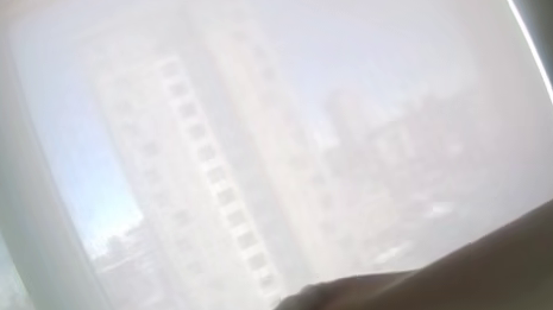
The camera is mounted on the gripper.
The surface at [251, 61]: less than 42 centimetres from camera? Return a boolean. False
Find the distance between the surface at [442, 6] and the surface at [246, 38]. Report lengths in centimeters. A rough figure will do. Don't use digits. Fifty-two centimetres
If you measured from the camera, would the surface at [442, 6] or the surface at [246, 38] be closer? The surface at [246, 38]
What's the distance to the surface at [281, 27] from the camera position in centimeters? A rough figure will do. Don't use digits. Eighty-three centimetres
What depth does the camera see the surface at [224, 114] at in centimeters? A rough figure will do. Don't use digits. Seventy-eight centimetres
